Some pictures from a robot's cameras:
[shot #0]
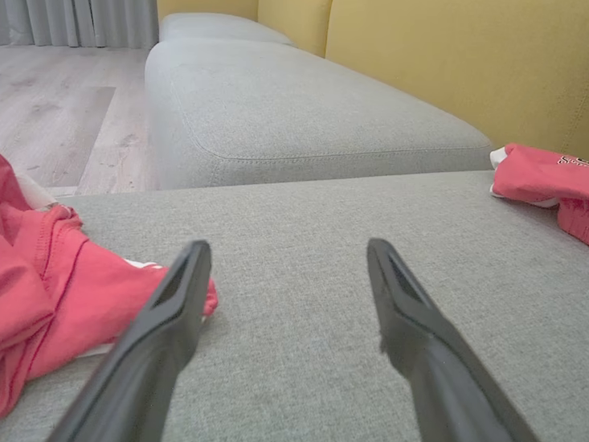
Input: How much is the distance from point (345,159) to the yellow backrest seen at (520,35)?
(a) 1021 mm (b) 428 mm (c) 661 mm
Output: b
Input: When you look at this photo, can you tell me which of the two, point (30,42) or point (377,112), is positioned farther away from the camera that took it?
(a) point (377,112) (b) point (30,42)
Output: b
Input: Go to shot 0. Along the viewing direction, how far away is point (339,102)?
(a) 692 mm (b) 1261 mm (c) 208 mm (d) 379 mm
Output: a
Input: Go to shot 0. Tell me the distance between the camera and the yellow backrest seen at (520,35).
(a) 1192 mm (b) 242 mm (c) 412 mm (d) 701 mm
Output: d
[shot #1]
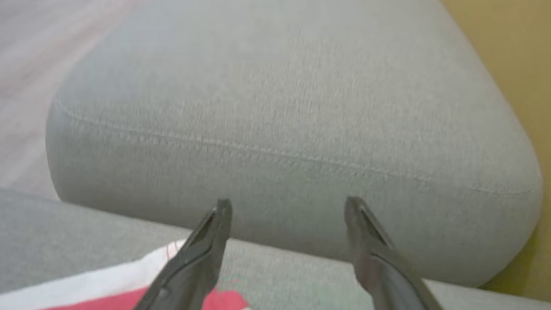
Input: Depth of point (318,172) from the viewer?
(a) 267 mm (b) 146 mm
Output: a
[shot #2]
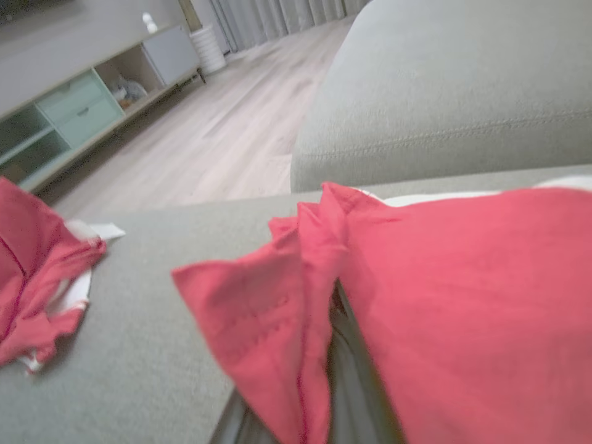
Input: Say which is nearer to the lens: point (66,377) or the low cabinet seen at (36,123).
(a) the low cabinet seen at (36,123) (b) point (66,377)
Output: b
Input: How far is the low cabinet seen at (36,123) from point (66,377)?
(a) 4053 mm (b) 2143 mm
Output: b
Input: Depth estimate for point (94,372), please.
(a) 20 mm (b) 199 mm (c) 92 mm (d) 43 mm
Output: b
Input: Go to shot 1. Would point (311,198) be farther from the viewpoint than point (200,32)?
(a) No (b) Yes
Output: a
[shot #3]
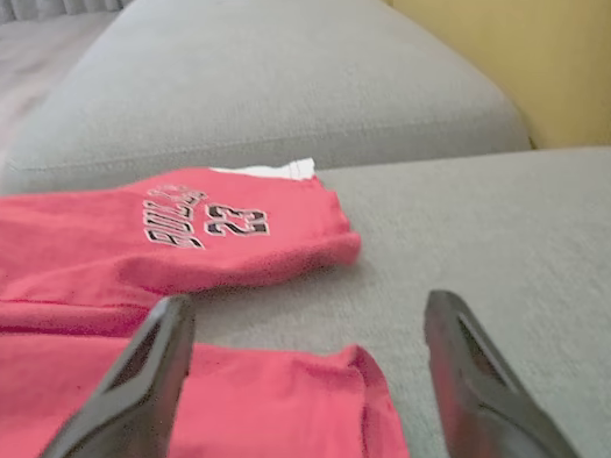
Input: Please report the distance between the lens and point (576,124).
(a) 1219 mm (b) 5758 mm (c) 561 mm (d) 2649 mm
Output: c
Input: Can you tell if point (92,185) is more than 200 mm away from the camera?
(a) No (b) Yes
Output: b
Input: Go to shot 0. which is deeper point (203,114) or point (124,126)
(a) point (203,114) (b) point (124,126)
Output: b
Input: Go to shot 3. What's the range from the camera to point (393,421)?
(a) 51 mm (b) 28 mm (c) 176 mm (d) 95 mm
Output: c
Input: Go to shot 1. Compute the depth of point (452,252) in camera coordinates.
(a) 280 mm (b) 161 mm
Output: a
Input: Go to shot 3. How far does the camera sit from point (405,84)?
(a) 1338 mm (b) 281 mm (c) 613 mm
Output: c
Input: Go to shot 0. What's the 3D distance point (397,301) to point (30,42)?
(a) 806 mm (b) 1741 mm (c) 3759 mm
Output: c
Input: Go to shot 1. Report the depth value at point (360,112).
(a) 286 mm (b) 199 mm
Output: a
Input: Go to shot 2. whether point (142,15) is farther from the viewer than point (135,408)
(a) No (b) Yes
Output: b
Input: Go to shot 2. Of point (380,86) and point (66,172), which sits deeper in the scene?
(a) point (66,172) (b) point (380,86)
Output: a
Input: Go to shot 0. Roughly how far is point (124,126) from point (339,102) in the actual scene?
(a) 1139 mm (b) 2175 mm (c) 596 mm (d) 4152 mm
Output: a
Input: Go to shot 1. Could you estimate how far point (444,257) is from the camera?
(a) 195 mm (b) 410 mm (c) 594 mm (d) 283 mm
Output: d
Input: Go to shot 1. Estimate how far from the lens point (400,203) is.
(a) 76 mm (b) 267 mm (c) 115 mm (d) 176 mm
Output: b
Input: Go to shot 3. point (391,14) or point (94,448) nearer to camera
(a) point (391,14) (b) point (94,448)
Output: b
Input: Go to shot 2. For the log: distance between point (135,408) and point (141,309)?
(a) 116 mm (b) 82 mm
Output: b
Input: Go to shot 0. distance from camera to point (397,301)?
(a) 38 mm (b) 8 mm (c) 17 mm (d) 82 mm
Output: d
